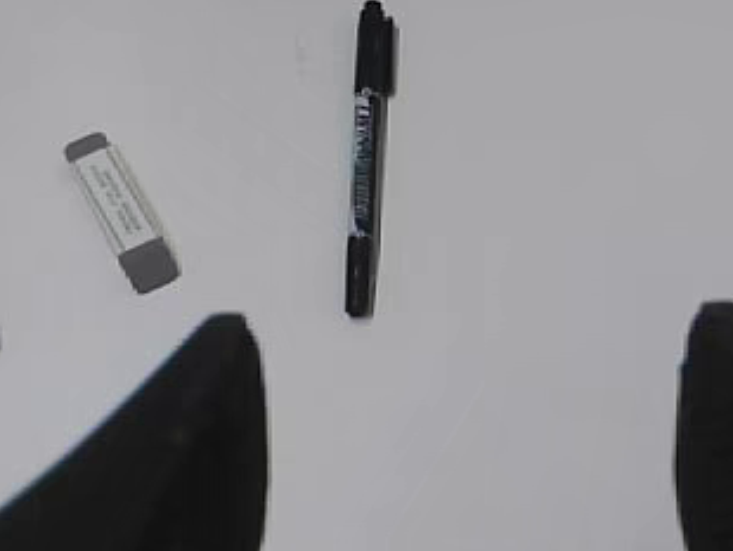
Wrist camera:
Checking: how far is the spot at pixel (334, 351) from my camera right now in cm? 37.8 cm
How far off is the pen @ (362, 154) from whoever took this picture in cm? 40.8 cm
In this picture, how far from the camera is the spot at pixel (672, 301) in cm? 37.8 cm
What's the as-the-crow-flies distance from the spot at pixel (164, 211) to the pen @ (362, 154) in cm? 7.1 cm
Let me know the depth of the spot at pixel (422, 341). Answer in cm. 37.7 cm
How far away from the viewer does the spot at pixel (547, 273) sit in cm? 38.7 cm
